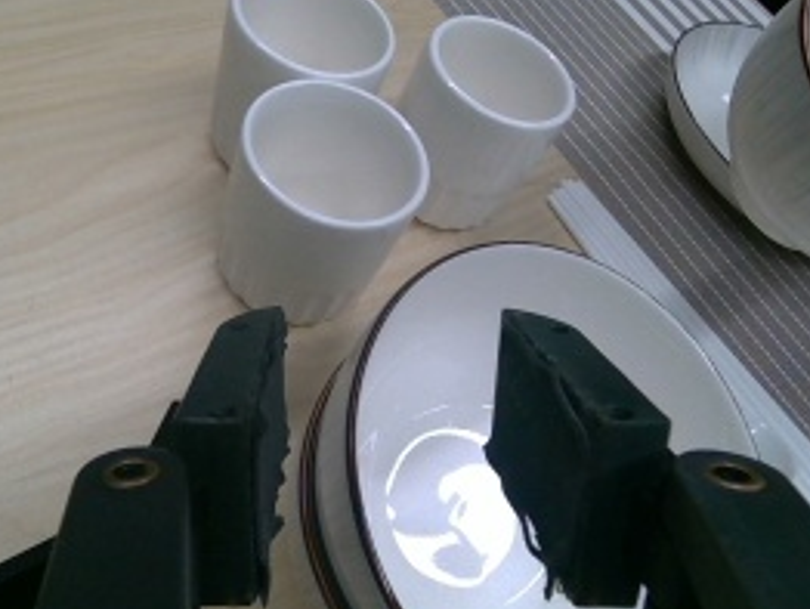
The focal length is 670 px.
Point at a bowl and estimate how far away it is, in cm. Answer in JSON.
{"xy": [394, 591], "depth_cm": 12.5}
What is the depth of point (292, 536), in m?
0.219
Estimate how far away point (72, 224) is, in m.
0.253
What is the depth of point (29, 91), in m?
0.277
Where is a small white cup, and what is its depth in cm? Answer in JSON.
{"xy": [326, 196], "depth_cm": 26.4}
